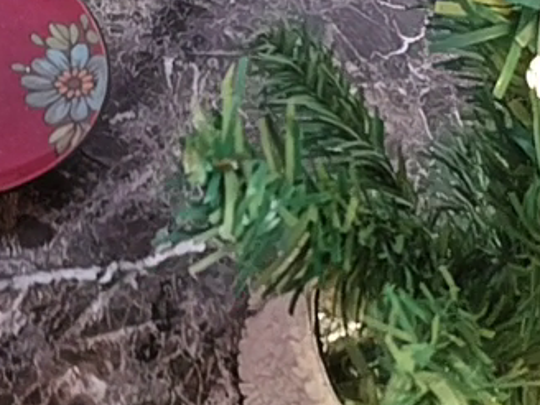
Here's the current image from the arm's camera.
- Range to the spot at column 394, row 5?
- 0.509 m
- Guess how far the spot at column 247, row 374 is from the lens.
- 0.236 m
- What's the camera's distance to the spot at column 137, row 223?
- 0.250 m
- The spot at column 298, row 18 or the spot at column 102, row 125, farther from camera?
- The spot at column 298, row 18
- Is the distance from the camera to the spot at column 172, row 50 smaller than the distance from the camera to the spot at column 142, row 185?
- No
